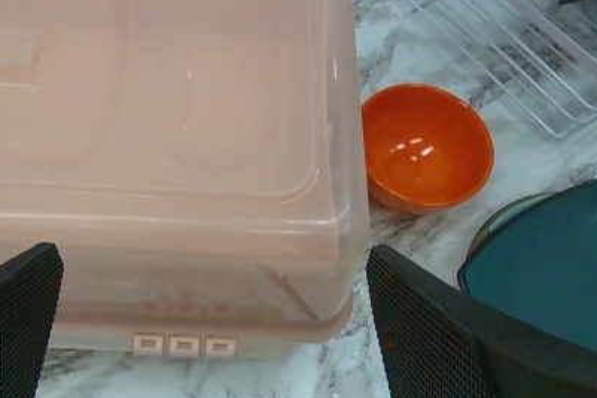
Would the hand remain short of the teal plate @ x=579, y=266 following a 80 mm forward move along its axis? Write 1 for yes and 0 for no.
1
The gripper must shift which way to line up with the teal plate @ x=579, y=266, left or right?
Hmm, right.
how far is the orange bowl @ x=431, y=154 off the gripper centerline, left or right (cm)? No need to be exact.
It comes to 17 cm right.
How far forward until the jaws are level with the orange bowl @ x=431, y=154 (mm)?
Estimated 250 mm.
